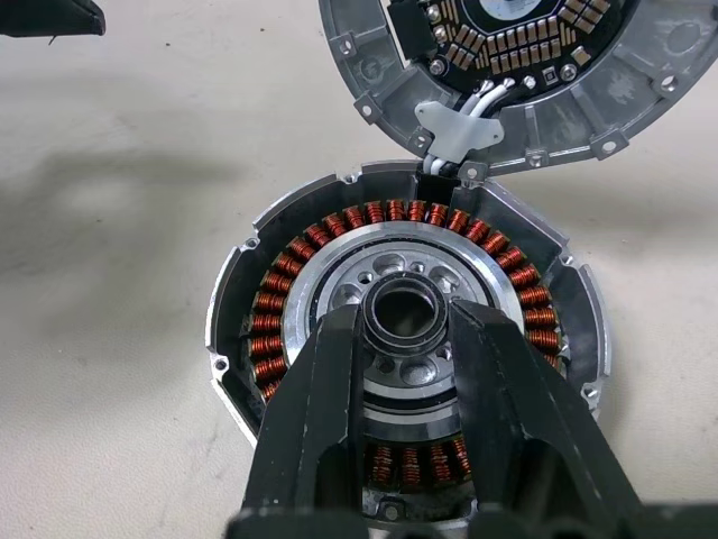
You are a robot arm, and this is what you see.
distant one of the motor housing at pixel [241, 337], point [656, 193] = point [656, 193]
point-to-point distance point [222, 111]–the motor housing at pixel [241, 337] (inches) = 4.3
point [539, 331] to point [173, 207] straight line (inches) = 4.9
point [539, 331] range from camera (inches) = 4.1
